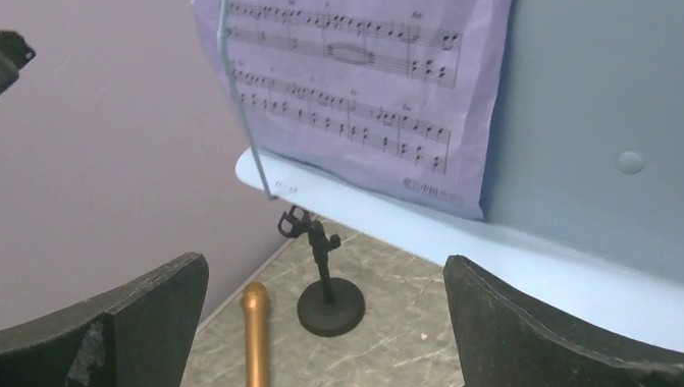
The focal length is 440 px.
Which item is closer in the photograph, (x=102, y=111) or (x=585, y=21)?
(x=585, y=21)

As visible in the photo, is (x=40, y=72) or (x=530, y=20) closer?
(x=530, y=20)

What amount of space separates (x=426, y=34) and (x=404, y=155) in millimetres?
60

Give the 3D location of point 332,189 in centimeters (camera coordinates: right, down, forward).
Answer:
(-0.6, -0.2, 26.5)

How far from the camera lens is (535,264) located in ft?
0.636

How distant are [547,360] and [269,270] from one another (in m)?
0.792

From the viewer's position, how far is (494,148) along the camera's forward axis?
0.639 ft

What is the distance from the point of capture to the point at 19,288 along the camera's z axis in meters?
0.519

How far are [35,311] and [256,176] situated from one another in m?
0.440

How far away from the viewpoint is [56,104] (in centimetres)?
49.9

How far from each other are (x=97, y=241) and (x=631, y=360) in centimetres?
64.2

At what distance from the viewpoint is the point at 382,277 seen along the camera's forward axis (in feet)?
2.607

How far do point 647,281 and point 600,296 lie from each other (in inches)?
0.77

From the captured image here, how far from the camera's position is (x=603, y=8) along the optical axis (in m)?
0.145

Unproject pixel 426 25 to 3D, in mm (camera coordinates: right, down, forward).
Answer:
(35, -70, 186)

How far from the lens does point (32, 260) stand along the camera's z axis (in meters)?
0.522

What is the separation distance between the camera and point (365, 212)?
244mm

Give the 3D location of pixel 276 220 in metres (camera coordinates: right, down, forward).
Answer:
(-0.132, 0.055, 0.891)

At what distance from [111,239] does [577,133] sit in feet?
1.967

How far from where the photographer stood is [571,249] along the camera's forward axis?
19.2 centimetres

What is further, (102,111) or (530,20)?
(102,111)

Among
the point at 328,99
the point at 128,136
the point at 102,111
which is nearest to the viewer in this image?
the point at 328,99

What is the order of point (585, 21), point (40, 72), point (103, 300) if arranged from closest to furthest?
point (103, 300), point (585, 21), point (40, 72)
